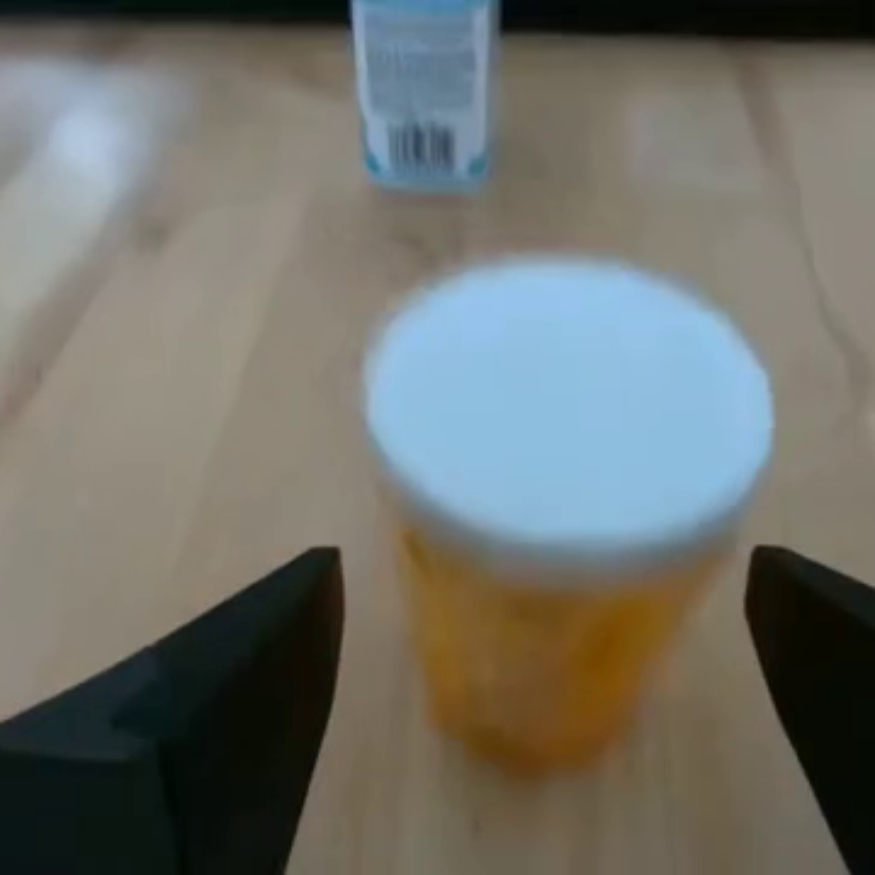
(1) Is `depth(the white cap at (606, 438)) - depth(the white bottle at (407, 98))` negative or positive?
Options: negative | positive
Solution: negative
(2) In a mirror-image copy of this photo, is the white cap at (606, 438) to the left or right of the white bottle at (407, 98)?
Options: left | right
Solution: left
(3) To get the white bottle at (407, 98) sliding toward the white cap at (606, 438), which side of it do I hit, right or left, camera view?
Options: right | left
Solution: left
(4) Suppose both were swapped for identical balls at the same spots. Which ball would appear larger, the white cap at (606, 438) or the white bottle at (407, 98)?
Options: the white bottle | the white cap
Solution: the white cap
